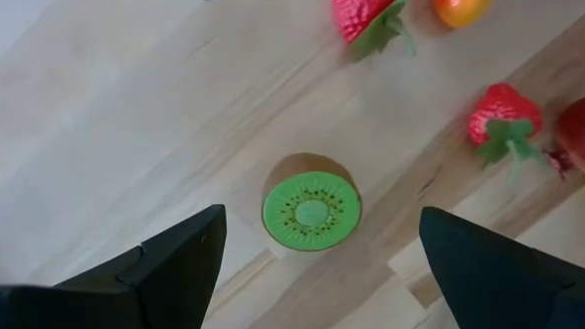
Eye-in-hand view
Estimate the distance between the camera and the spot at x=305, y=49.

177 mm.

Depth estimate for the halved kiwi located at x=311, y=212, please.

155 mm.

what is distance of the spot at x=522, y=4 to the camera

186 mm.

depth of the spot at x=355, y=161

190 mm.

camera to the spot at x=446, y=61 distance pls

186 mm.

